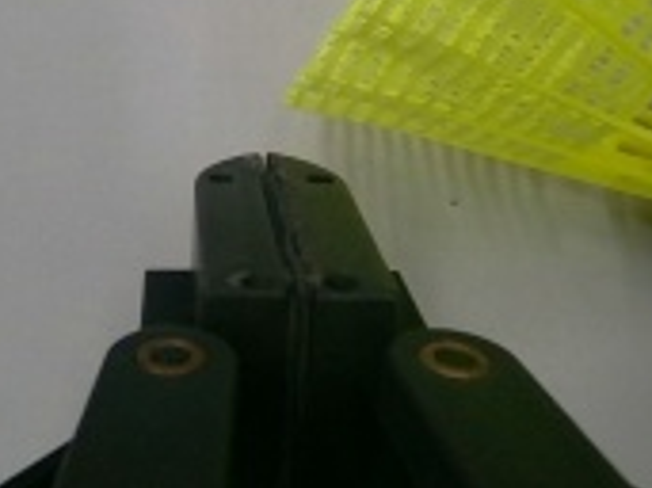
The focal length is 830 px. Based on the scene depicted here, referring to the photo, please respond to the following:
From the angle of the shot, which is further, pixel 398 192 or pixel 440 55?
pixel 398 192

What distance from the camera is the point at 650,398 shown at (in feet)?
0.429

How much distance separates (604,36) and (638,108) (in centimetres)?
1.2

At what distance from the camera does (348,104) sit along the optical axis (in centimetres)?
9.6

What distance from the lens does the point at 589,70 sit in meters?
0.099

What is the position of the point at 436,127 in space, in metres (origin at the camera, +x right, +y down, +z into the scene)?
(0.014, -0.015, 0.109)

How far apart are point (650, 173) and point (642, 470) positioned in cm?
4.3

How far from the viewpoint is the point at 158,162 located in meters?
0.135

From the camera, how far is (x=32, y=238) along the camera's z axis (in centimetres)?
13.2

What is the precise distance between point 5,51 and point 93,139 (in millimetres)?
24

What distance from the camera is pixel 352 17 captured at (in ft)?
0.303

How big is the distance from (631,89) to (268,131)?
5.6 centimetres

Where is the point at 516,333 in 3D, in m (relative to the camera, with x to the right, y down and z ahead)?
(0.027, 0.013, 0.132)

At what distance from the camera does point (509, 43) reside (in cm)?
9.5

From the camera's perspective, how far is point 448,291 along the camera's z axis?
133 millimetres

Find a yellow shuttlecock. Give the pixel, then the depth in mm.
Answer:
(608, 66), 99 mm

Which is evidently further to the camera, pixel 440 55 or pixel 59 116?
pixel 59 116
